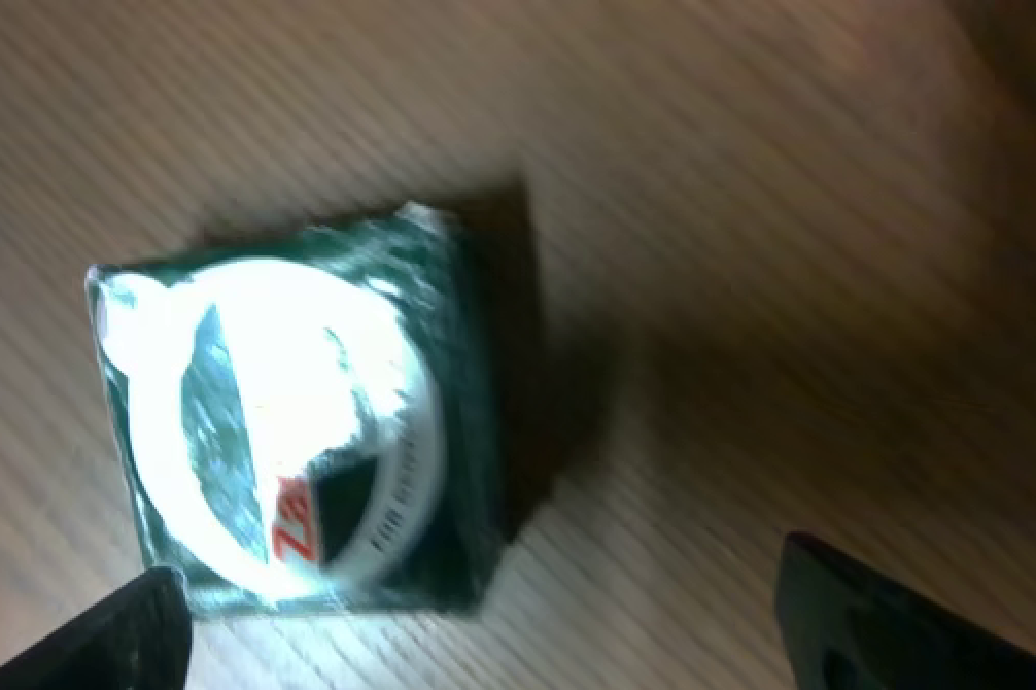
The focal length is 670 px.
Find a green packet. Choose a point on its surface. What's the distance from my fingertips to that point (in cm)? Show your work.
Where the fingertips would meet: pixel (460, 613), depth ≈ 9.5 cm
Green packet: pixel (291, 349), depth ≈ 10.1 cm
Ahead = object depth − fingertip depth = 10.1 − 9.5 = 0.6 cm
Right of the fingertips ≈ -2.5 cm
Down from the fingertips ≈ -3.8 cm
Straight-line distance = √(ahead² + right² + down²) = √(0.6² + (-2.5)² + (-3.8)²) = 4.6 cm
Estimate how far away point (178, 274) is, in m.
0.10
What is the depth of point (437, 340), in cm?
9.8
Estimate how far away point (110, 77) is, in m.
0.13
